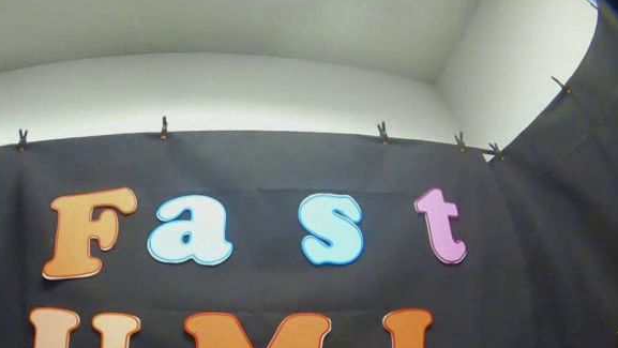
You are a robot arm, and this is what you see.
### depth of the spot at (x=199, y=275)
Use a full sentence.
The camera depth at the spot at (x=199, y=275) is 549 millimeters.

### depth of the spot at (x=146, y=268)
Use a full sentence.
The camera depth at the spot at (x=146, y=268) is 531 millimeters.

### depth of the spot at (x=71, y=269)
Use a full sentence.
The camera depth at the spot at (x=71, y=269) is 495 millimeters.

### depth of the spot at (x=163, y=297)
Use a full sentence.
The camera depth at the spot at (x=163, y=297) is 511 millimeters.

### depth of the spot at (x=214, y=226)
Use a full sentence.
The camera depth at the spot at (x=214, y=226) is 607 millimeters.

